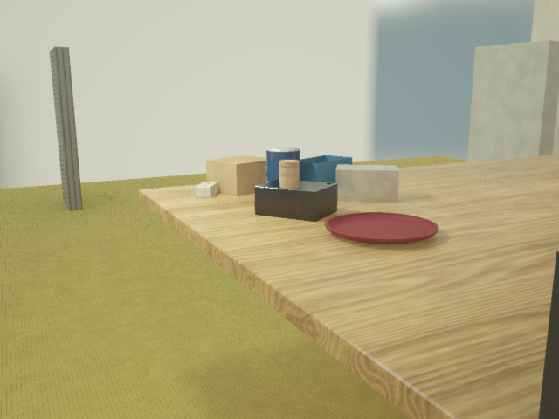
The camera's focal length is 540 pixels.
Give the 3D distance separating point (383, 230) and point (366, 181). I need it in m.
0.249
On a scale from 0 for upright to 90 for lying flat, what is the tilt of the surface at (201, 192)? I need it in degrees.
0
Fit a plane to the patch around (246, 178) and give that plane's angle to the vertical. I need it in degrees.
0
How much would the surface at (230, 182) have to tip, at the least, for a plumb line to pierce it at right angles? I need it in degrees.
90
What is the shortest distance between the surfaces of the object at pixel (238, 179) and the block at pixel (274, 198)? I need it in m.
0.142
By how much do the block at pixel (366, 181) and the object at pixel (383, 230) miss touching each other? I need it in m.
0.159
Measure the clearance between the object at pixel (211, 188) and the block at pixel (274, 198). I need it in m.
0.170
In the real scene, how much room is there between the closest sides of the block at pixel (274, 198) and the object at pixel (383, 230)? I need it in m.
0.036
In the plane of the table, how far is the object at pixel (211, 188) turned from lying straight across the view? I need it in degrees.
83
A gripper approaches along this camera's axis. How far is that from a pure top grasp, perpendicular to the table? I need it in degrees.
78
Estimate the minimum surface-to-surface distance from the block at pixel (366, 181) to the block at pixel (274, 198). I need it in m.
0.087
